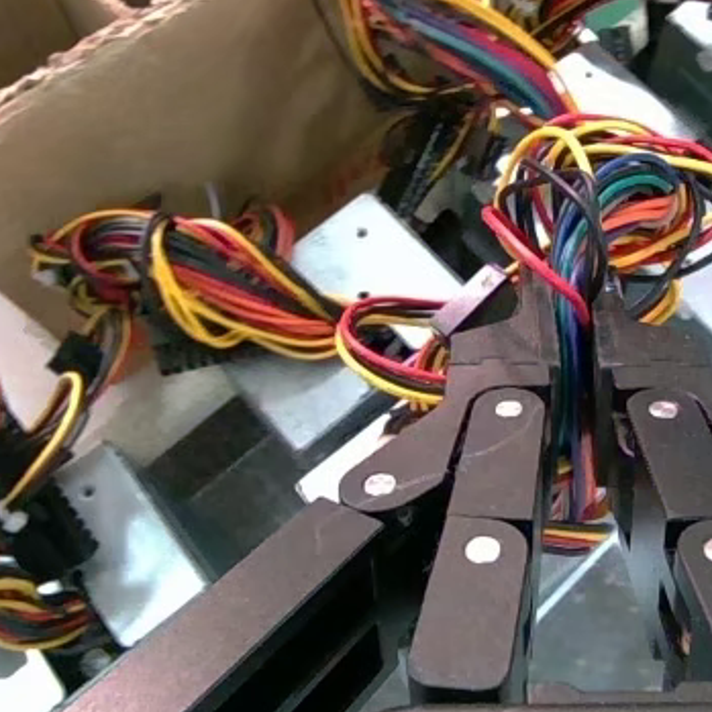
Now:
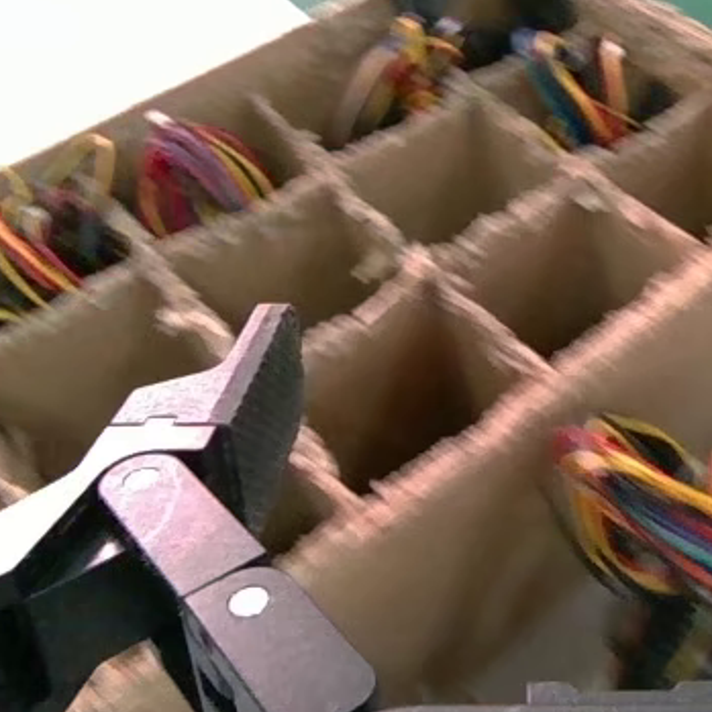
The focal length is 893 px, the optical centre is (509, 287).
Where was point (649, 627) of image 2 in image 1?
[416, 132]
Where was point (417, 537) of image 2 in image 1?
[192, 40]
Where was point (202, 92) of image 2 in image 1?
out of view
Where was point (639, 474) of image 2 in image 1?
out of view
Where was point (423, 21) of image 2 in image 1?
out of view
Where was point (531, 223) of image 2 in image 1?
out of view
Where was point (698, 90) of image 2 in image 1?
out of view
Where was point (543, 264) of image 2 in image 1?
out of view
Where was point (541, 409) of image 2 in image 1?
out of view
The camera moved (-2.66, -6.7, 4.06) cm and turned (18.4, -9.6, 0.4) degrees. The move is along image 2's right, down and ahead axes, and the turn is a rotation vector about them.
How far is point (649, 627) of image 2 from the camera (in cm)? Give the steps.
In image 1: (416, 132)
Lens distortion: small
Without the rotation = (416, 132) rotated by (-18.4, 9.6, -0.4) degrees = (567, 422)
Parallax in y = 422 - 627 = -205 px
Pixels from centre = 422 - 287 = 135 px
Depth = (focal length * move down - pixels from centre * move ahead) / parallax = (893 * (-6.7) - 135 * 4.06) / (-205) = (-5983.1 - 548.1) / (-205) = -6531.2 / (-205) = 31.9 cm
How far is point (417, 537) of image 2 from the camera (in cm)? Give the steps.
In image 1: (192, 40)
Lens distortion: small
Without the rotation = (192, 40) rotated by (-18.4, 9.6, -0.4) degrees = (361, 339)
Parallax in y = 339 - 537 = -198 px
Pixels from centre = 339 - 287 = 52 px
Depth = (focal length * move down - pixels from centre * move ahead) / parallax = (893 * (-6.7) - 52 * 4.06) / (-198) = (-5983.1 - 211.12) / (-198) = -6194.22 / (-198) = 31.3 cm
